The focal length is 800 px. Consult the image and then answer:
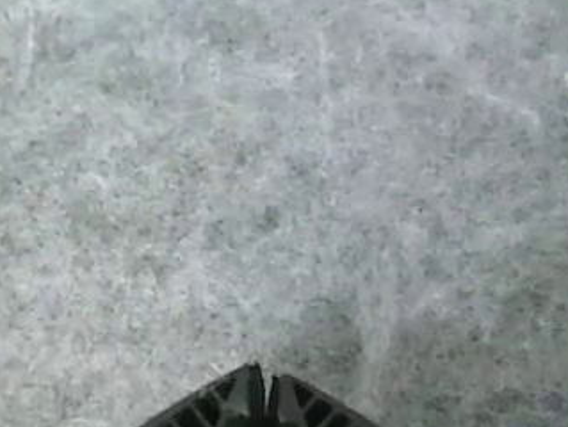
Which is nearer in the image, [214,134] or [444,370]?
[444,370]

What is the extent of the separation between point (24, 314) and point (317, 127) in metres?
0.066

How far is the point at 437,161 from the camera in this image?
0.492 feet

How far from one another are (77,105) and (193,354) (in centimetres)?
5.7

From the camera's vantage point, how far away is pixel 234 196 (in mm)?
154

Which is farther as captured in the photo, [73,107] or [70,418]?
[73,107]

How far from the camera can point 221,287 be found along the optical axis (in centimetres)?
14.9

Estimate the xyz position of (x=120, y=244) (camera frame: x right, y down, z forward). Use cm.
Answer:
(-3.1, 0.6, 15.5)

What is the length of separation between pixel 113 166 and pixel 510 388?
3.40 inches

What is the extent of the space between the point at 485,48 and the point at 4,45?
9.9 cm

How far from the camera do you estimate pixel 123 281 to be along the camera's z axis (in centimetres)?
15.3

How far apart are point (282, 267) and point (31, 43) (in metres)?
0.073

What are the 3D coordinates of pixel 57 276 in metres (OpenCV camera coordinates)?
(-0.043, 0.012, 0.155)

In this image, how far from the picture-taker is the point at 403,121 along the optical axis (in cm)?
15.3

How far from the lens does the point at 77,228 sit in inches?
6.20

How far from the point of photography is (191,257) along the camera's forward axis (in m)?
0.152

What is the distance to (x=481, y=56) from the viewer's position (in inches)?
6.11

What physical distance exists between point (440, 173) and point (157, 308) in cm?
5.8

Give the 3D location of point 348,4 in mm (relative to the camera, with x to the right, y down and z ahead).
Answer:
(13, -42, 164)

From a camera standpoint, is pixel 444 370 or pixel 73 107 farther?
pixel 73 107

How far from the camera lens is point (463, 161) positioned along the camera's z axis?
0.149 metres
